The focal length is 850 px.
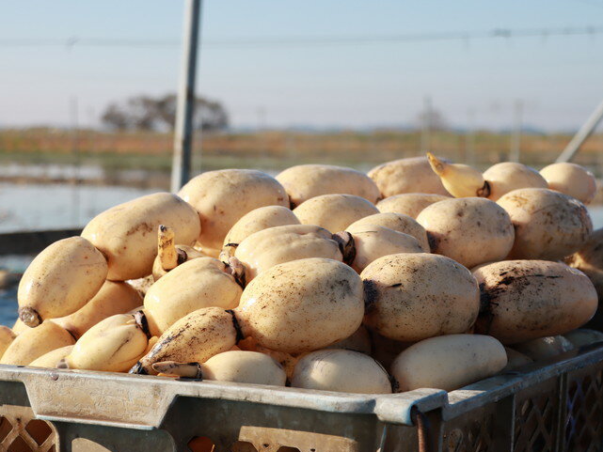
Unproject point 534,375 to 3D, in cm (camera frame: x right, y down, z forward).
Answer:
(59, 38, 214)

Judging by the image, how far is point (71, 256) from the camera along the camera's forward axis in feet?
9.01

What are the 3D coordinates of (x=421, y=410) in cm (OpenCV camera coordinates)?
(24, 37, 169)

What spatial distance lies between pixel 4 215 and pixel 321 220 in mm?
13481

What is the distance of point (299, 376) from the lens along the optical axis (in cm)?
212

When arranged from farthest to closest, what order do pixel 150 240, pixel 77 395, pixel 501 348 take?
pixel 150 240 → pixel 501 348 → pixel 77 395

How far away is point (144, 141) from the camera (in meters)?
47.5

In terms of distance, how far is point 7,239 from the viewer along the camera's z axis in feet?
23.5

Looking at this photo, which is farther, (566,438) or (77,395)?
(566,438)

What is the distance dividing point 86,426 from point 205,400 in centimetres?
31

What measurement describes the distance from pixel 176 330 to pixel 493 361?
852 millimetres

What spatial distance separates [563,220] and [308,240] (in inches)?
43.2

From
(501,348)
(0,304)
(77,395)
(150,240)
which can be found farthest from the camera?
(0,304)

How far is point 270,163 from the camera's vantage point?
109 ft

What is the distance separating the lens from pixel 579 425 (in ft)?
8.39

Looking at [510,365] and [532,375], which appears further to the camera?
[510,365]

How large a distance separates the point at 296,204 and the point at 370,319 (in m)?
1.09

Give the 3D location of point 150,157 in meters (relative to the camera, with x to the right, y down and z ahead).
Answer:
(-7.94, -3.60, 44.30)

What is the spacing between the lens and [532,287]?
8.54ft

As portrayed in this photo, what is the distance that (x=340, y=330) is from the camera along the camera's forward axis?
221 cm

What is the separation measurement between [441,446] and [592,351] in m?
0.84

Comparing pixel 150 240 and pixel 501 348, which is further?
pixel 150 240

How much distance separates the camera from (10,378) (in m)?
2.00
